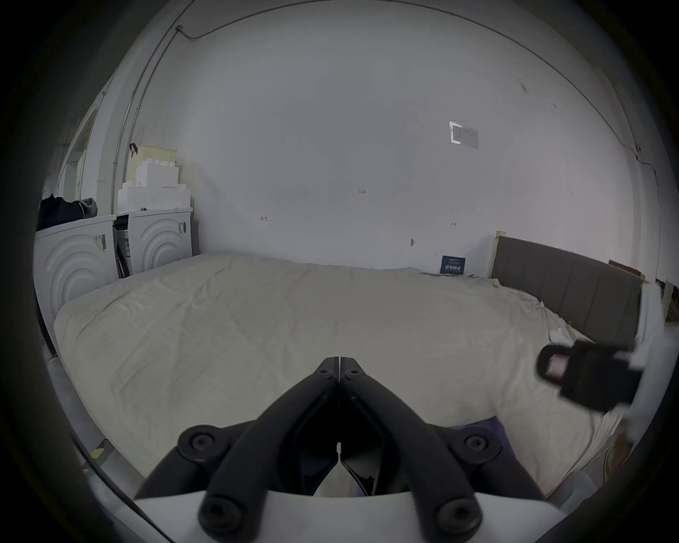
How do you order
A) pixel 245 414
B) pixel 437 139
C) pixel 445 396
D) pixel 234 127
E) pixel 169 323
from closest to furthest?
pixel 245 414 → pixel 445 396 → pixel 169 323 → pixel 437 139 → pixel 234 127

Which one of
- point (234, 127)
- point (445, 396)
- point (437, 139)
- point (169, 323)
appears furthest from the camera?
point (234, 127)

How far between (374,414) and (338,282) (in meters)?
0.802

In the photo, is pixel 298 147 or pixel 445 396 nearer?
pixel 445 396

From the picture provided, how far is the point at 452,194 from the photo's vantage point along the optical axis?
1085 millimetres

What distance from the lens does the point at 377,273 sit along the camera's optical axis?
3.376ft

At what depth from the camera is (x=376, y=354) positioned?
419mm

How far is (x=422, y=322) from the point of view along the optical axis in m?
0.556

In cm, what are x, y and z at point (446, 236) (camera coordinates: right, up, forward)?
(68.0, 22.7, 115.5)

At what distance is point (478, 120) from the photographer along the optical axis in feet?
2.953

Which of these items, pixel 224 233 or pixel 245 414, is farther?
pixel 224 233

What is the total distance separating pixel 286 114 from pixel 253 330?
1363 millimetres

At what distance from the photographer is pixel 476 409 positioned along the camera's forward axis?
0.250 m

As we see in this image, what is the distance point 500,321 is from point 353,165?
1.116 m

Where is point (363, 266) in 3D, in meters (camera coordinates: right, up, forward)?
(0.145, 0.036, 1.259)

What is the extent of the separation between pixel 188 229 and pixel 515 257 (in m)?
2.130

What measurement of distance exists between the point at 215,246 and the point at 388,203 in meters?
1.284

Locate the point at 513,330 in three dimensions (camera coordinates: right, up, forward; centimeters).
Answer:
(56.1, -18.9, 47.1)

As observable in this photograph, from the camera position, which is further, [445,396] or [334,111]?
[334,111]

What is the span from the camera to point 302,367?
1.192ft

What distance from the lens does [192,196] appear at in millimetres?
1273

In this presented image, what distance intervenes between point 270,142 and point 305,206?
52.8 centimetres

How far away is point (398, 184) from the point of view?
111.4 cm
